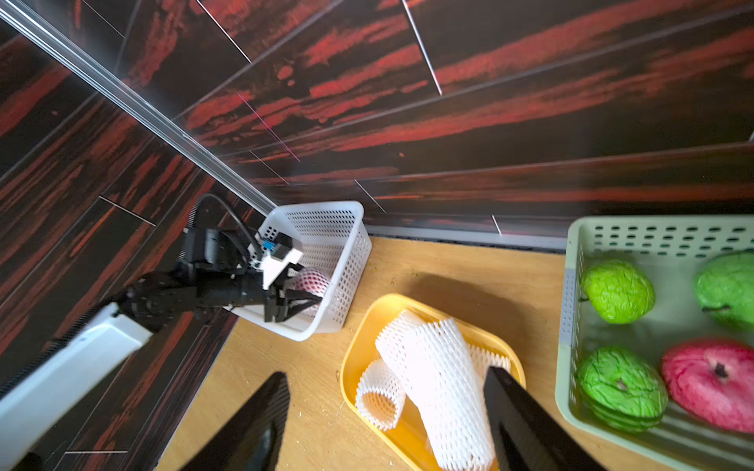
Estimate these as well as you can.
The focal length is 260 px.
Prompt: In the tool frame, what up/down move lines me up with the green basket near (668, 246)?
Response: down 5.6 centimetres

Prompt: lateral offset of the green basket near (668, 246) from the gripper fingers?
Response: right 31.9 centimetres

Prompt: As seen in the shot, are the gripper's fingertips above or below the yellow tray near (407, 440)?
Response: above

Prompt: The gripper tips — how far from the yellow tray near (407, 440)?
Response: approx. 32.3 centimetres

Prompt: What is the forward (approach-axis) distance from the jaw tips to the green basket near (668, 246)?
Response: approx. 19.7 centimetres

